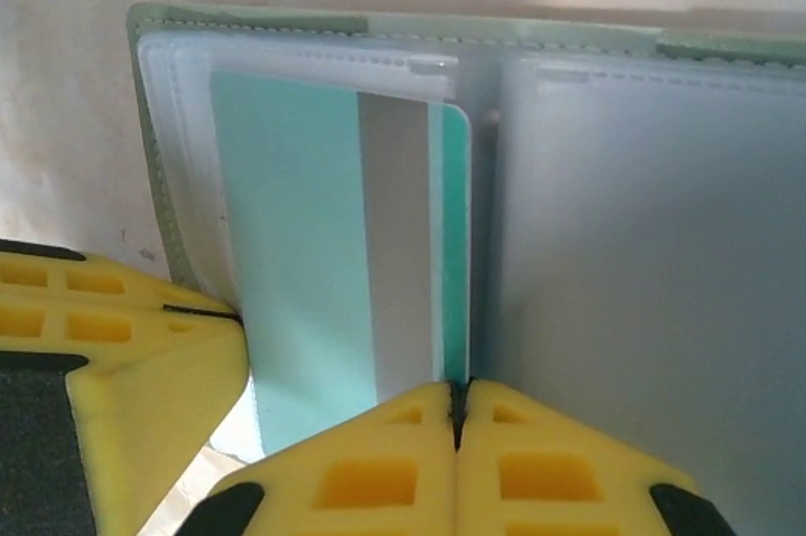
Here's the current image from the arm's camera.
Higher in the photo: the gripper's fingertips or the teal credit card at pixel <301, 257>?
the teal credit card at pixel <301, 257>

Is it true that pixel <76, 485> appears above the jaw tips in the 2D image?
no

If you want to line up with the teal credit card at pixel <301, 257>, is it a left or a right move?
left

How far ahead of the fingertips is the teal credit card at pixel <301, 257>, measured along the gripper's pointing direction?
around 2.3 cm

